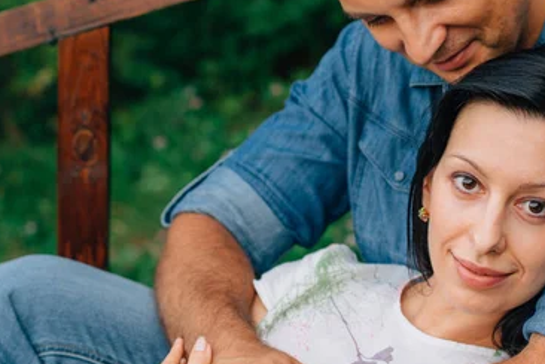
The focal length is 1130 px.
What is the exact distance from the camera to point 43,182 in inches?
230

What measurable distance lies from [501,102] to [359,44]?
69 centimetres

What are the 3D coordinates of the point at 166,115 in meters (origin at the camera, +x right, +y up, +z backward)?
(-0.57, 0.35, -6.02)

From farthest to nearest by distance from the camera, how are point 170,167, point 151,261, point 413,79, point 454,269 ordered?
point 170,167 → point 151,261 → point 413,79 → point 454,269

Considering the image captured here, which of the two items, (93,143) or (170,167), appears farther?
(170,167)

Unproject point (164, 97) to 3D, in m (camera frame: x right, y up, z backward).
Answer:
(-0.60, 0.47, -6.26)

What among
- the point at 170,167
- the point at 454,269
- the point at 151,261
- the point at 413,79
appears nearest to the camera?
the point at 454,269

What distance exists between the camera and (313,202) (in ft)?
9.28

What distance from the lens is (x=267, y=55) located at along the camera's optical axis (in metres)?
6.22

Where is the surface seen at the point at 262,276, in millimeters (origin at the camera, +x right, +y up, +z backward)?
(-22, -220, -2627)

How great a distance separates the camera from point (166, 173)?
5548 mm

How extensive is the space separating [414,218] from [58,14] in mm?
1109

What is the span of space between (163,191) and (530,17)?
3236mm

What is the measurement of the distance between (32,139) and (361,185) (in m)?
4.10

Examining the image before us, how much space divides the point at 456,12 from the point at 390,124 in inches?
20.5

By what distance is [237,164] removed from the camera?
2819 mm

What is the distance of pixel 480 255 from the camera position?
2.13m

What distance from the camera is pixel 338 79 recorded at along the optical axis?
281 centimetres

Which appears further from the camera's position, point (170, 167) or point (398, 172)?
point (170, 167)

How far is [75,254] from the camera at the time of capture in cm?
313

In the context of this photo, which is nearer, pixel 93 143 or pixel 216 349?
pixel 216 349

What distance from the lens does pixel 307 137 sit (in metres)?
2.81

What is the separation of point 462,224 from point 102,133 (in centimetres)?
120
